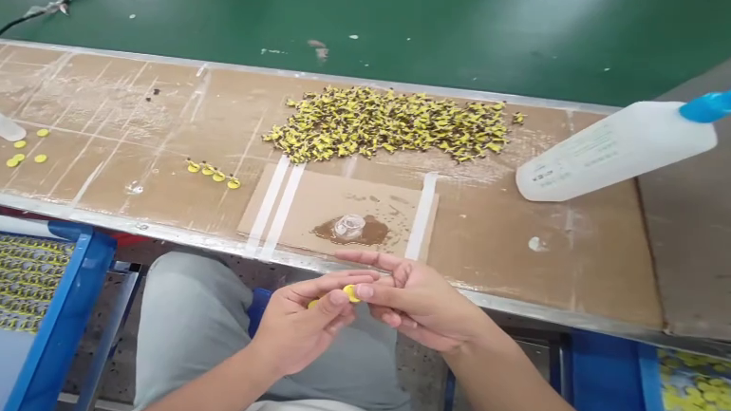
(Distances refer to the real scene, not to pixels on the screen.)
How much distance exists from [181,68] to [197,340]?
1.945ft

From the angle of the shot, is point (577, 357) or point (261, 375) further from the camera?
point (577, 357)

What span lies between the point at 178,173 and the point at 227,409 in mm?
380

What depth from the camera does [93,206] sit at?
330mm

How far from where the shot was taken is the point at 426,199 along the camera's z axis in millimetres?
457

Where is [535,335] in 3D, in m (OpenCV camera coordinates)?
(0.311, 0.336, 0.696)

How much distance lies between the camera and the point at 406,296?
258mm

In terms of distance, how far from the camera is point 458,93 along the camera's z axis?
57.5 centimetres

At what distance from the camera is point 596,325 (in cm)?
43.4

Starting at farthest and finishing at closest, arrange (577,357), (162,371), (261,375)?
(577,357), (162,371), (261,375)

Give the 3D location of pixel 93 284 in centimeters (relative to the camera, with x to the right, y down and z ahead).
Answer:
(-52.2, 20.5, 43.8)

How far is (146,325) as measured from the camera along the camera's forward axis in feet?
1.092

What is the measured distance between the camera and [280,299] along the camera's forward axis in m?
0.260

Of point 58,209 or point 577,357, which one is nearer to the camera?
point 58,209

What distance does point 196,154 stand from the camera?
0.408m

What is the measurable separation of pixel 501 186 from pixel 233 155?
0.379 m

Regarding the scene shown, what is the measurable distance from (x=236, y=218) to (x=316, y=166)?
154 mm

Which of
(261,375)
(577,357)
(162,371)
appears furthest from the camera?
(577,357)

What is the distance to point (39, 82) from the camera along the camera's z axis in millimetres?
396

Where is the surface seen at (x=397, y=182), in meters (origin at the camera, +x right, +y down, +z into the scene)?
(0.040, -0.041, 0.463)

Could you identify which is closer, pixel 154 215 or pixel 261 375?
pixel 261 375

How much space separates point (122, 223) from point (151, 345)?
0.758 feet

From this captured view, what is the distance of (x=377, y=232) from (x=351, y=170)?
0.128 meters
